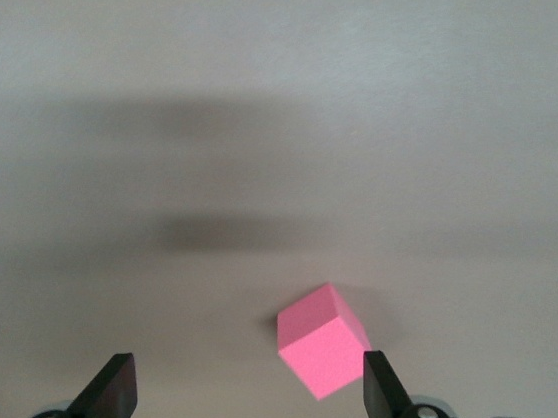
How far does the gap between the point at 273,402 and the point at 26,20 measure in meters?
0.407

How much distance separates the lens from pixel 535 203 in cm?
33.3

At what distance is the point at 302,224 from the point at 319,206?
22 mm

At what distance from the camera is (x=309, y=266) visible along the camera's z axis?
1.158 feet

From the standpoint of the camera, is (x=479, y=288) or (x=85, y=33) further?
(x=479, y=288)

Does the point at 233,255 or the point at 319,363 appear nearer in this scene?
the point at 319,363

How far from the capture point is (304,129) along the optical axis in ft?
1.040

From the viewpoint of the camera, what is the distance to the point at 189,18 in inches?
11.55

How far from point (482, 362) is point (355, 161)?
0.803 ft

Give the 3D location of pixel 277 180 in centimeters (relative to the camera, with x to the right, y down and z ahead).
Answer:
(-0.1, -2.4, 33.0)

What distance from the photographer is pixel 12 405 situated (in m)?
0.402

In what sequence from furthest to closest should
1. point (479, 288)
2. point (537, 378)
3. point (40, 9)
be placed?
point (537, 378), point (479, 288), point (40, 9)

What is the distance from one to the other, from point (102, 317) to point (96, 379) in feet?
0.900

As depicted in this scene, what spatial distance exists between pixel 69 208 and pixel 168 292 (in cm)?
11.5

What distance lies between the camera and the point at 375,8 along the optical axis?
0.952 ft

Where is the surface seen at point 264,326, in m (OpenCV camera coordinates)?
(-0.014, 0.114, 0.372)

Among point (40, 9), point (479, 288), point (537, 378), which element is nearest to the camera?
point (40, 9)

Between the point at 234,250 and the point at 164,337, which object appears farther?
the point at 164,337

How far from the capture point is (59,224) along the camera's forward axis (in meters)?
0.342

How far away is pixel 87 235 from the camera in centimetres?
34.6

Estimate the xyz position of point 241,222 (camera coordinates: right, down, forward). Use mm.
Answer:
(-33, 12, 341)

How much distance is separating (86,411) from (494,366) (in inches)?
15.65

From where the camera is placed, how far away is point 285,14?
0.292 metres
